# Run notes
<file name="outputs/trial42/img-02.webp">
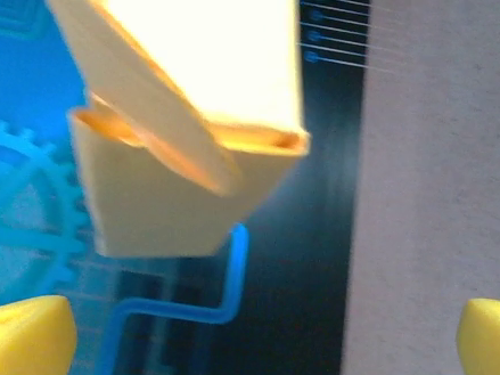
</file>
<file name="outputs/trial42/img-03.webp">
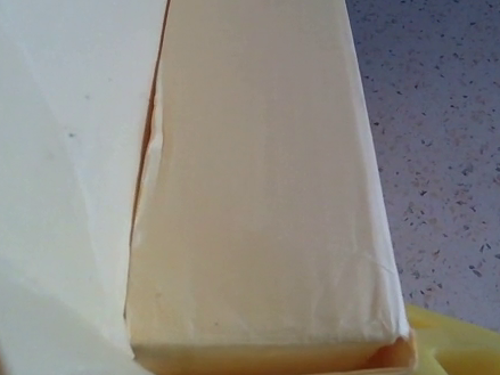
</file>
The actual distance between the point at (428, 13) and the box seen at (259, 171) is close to 20.7 centimetres.
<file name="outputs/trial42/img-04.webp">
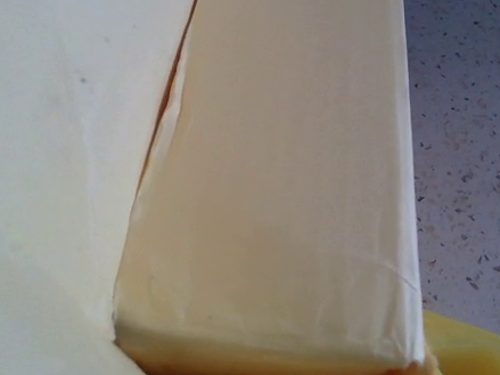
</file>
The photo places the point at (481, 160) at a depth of 17.8 centimetres.
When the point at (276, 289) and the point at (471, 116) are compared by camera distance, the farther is the point at (471, 116).
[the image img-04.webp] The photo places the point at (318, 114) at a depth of 8.3 centimetres.
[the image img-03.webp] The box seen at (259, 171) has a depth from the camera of 7.8 centimetres.
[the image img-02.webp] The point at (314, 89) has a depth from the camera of 64.7 centimetres.
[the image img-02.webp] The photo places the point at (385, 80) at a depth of 56.4 centimetres.
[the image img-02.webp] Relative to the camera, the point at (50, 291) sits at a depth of 54.7 centimetres.
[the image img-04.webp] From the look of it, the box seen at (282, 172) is 7.8 centimetres from the camera.
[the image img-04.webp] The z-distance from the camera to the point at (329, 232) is 7.3 centimetres.
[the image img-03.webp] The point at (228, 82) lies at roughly 8.9 centimetres from the camera.
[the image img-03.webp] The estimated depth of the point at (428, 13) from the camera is 23.6 centimetres.
